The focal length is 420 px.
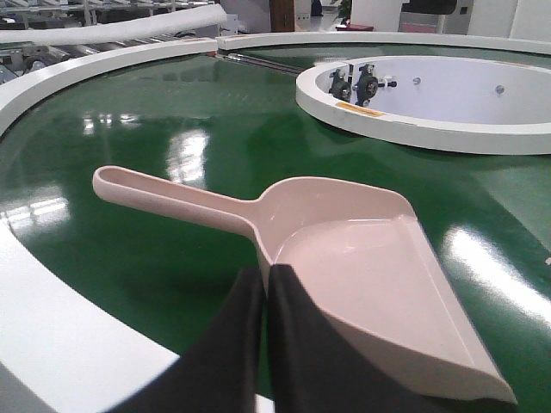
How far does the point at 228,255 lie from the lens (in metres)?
0.388

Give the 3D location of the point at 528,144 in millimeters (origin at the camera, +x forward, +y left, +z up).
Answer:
(591, -364, 59)

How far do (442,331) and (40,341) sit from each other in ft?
0.866

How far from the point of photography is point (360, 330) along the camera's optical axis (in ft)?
0.791

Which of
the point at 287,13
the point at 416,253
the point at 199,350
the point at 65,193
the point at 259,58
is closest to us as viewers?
the point at 199,350

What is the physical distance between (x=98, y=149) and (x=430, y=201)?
0.451 metres

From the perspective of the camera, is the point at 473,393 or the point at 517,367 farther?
the point at 517,367

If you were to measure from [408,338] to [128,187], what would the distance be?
8.98 inches

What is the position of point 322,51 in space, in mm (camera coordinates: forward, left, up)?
(1438, -195, 462)

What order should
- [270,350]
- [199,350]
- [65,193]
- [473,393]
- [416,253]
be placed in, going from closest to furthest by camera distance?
[199,350] → [270,350] → [473,393] → [416,253] → [65,193]

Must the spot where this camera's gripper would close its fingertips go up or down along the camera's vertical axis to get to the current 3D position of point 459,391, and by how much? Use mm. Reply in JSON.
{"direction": "down", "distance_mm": 89}

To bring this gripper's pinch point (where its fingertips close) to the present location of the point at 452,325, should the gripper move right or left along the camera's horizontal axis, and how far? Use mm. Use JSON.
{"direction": "right", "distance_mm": 137}

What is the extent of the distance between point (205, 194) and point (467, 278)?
0.235 meters

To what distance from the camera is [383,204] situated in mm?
440

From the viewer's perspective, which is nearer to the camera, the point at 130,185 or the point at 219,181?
the point at 130,185

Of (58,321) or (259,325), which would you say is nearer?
(259,325)

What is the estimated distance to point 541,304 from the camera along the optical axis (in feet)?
1.113

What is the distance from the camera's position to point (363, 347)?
0.246 m

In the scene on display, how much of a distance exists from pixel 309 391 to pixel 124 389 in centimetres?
18.9

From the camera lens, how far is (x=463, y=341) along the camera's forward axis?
0.298 m

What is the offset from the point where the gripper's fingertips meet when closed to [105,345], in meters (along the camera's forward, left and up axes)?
(0.123, 0.091, -0.060)

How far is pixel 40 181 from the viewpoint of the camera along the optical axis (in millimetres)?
512

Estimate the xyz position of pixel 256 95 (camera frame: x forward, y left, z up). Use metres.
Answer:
(0.901, 0.016, 0.197)

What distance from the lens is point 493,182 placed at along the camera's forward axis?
20.85 inches

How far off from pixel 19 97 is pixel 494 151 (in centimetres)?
76.0

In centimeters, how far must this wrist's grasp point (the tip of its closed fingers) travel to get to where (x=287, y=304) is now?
2.9

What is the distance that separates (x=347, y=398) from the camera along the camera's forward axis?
6.1 centimetres
